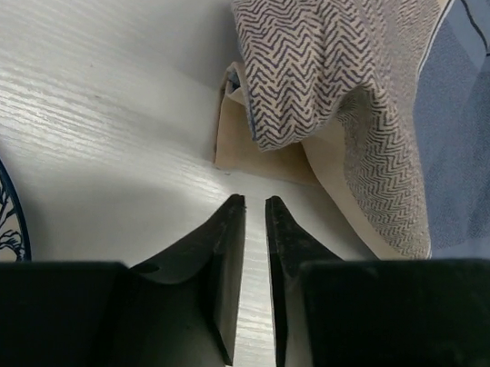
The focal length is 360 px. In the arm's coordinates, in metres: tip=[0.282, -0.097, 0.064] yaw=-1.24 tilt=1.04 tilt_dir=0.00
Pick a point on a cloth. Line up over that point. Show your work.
Cloth: pixel (355, 56)
Where the gripper would land: (212, 199)
Offset right in the picture ≈ 0.002 m
Offset up in the picture ≈ 0.044 m
Picture right, in the arm's axes = (cos(yaw), sin(yaw)) = (cos(-1.24), sin(-1.24)) = (0.325, -0.946)
Picture up, in the arm's axes = (-sin(yaw), cos(yaw)) = (0.946, 0.325)
Move = offset right × picture right + offset up × picture up = 0.002 × (0.325, -0.946) + 0.044 × (0.946, 0.325) = (0.042, 0.012) m
Goal = tip + move = (0.282, -0.097) + (0.042, 0.012) = (0.324, -0.085) m
Distance to move = √(0.042² + 0.012²) = 0.044 m
Lined up already (within 0.02 m)? 0.044 ≥ 0.02, so no
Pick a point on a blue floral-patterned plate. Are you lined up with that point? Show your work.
Blue floral-patterned plate: pixel (3, 241)
Where the gripper would land: (212, 199)
Offset right in the picture ≈ -0.092 m
Offset up in the picture ≈ -0.014 m
Picture right, in the arm's axes = (cos(yaw), sin(yaw)) = (cos(-1.24), sin(-1.24)) = (0.325, -0.946)
Picture up, in the arm's axes = (-sin(yaw), cos(yaw)) = (0.946, 0.325)
Move = offset right × picture right + offset up × picture up = -0.092 × (0.325, -0.946) + (-0.014) × (0.946, 0.325) = (-0.043, 0.082) m
Goal = tip + move = (0.282, -0.097) + (-0.043, 0.082) = (0.239, -0.015) m
Distance to move = √((-0.043)² + 0.082²) = 0.093 m
Lined up (within 0.02 m)? 0.093 ≥ 0.02, so no
